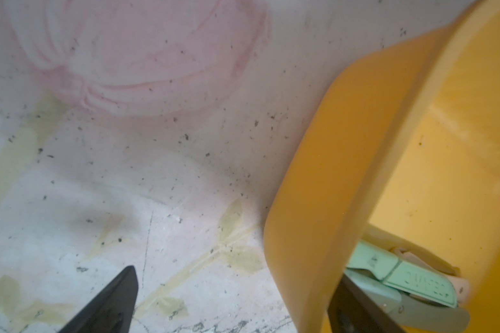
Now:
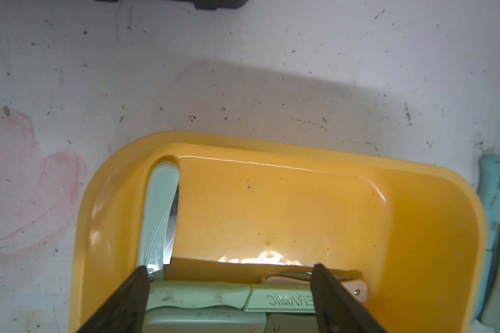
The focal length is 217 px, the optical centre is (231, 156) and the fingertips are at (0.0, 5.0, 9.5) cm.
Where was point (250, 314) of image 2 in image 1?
[387, 288]
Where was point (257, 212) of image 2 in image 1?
[416, 176]
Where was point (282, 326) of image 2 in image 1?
[405, 309]
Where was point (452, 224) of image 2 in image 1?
out of view
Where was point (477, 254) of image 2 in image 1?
out of view
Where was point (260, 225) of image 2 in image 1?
[412, 192]
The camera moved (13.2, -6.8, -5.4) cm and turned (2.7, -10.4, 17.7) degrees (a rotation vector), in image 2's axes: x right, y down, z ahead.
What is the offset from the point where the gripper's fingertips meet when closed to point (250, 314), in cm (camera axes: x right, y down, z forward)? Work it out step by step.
In image 1: (387, 288)
Lens distortion: small
Without the rotation = (387, 288) rotated by (-2.7, 10.4, -17.7) degrees = (508, 256)
Disparity in x = 508 - 250 = 258 px
Pixels from centre = 508 - 231 = 277 px
Depth = (focal length * move right - pixels from centre * move ahead) / disparity = (217 * 13.2 - 277 * (-5.4)) / 258 = (2864.4 - (-1495.8)) / 258 = 4360.2 / 258 = 16.9 cm
Right of the camera ~ 1.4 cm
Down from the camera ~ 11.6 cm
From the fingertips = (right, down, depth) - fingertips = (1.4, 11.6, 16.9) - (0.0, 5.0, 9.5) = (1.4, 6.6, 7.4) cm
Would closing now pinch that exact spot? no
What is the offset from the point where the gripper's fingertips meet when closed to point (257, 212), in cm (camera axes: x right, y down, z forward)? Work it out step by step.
In image 1: (416, 176)
Lens distortion: small
Without the rotation = (416, 176) rotated by (-2.7, 10.4, -17.7) degrees = (495, 115)
Disparity in x = 495 - 257 = 238 px
Pixels from centre = 495 - 231 = 264 px
Depth = (focal length * move right - pixels from centre * move ahead) / disparity = (217 * 13.2 - 264 * (-5.4)) / 238 = (2864.4 - (-1425.6)) / 238 = 4290 / 238 = 18.0 cm
Right of the camera ~ 2.2 cm
Down from the camera ~ 4.4 cm
From the fingertips = (right, down, depth) - fingertips = (2.2, 4.4, 18.0) - (0.0, 5.0, 9.5) = (2.2, -0.6, 8.5) cm
Would closing now pinch that exact spot? no
